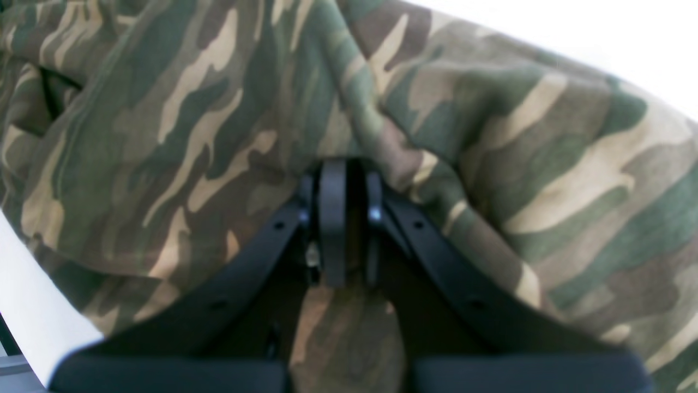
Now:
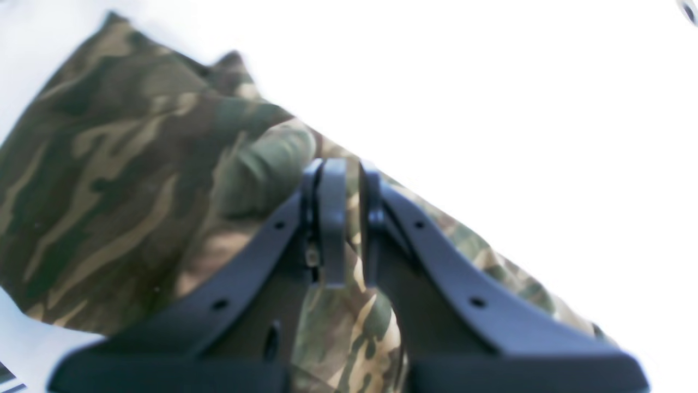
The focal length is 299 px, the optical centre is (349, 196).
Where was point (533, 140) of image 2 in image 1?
out of view
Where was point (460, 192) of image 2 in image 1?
out of view
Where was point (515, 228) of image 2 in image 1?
out of view
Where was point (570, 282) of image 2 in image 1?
out of view
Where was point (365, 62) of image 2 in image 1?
out of view
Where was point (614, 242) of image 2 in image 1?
out of view
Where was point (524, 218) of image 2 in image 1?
out of view
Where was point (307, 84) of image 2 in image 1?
out of view
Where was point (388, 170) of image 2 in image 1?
[679, 86]
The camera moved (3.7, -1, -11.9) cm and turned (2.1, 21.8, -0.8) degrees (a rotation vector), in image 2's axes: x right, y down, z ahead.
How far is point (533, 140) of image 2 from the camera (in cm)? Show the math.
Same point in image 1: out of view, so can't triangulate
Estimated depth ≈ 28.3 cm
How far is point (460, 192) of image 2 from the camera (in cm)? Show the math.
Same point in image 1: out of view, so can't triangulate
Estimated depth ≈ 26.6 cm
